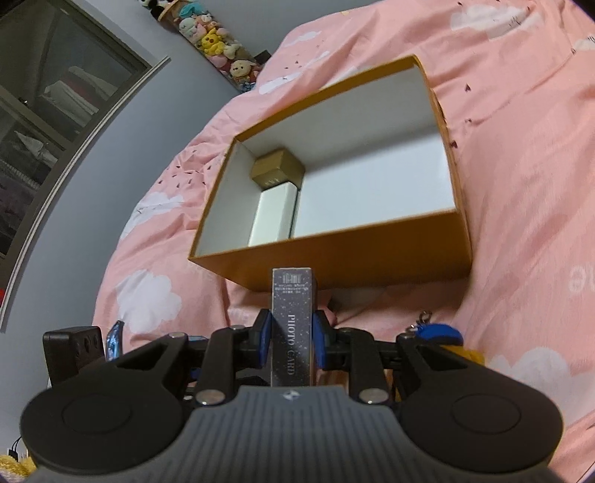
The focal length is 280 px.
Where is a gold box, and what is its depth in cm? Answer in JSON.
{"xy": [277, 167], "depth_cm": 39.4}
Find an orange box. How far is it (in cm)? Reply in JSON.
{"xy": [346, 260], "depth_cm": 24.5}
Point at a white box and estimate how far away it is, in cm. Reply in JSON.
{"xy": [273, 216], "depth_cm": 40.1}
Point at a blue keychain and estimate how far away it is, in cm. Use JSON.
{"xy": [439, 333], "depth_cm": 18.0}
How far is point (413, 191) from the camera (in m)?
0.30
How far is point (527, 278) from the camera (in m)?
0.14
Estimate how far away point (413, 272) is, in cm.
24.2
